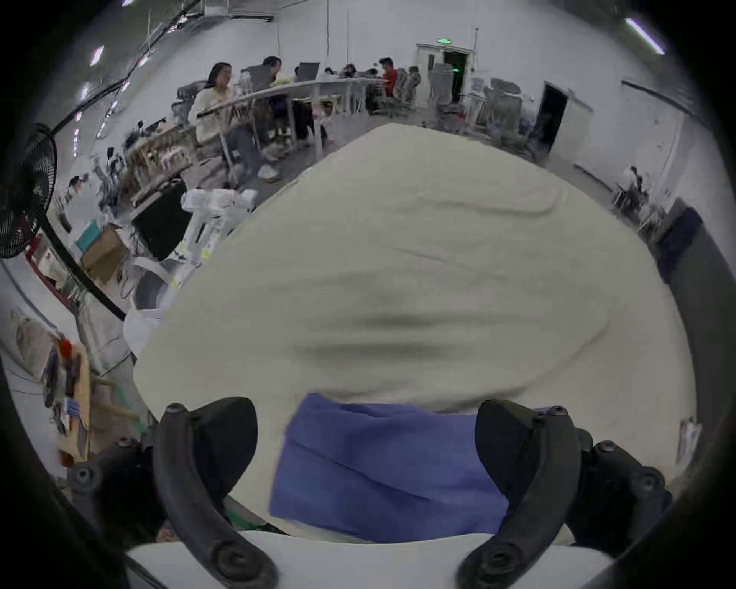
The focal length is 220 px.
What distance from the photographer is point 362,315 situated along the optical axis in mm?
279

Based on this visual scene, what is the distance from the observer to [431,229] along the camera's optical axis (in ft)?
1.26

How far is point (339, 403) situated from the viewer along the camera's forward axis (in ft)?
0.71

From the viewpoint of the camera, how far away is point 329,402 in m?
0.22

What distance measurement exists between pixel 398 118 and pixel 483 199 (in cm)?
415.5

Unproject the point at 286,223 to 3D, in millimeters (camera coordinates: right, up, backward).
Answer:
(-154, 137, -381)

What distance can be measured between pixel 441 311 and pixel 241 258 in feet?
1.08

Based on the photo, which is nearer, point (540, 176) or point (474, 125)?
point (540, 176)

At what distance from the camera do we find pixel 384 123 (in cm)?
286.9

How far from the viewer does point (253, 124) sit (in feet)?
4.45

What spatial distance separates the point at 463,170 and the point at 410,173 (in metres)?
0.21

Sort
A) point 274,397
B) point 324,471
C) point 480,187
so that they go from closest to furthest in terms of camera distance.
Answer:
point 324,471 < point 274,397 < point 480,187

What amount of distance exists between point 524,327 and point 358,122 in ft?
12.93

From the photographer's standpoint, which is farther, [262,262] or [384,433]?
[262,262]

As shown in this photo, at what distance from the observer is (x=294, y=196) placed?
439mm

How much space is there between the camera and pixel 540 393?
220mm

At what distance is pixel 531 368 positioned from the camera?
241 mm

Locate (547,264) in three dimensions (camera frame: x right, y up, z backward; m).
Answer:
(0.381, 0.066, -0.361)

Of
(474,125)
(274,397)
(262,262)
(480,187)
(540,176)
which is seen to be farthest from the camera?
(474,125)

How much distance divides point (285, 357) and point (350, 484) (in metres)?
0.16

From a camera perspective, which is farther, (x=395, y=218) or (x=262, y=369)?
(x=395, y=218)

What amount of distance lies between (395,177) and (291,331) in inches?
17.81

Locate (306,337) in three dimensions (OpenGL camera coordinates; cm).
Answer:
(-7.5, -5.2, -25.9)
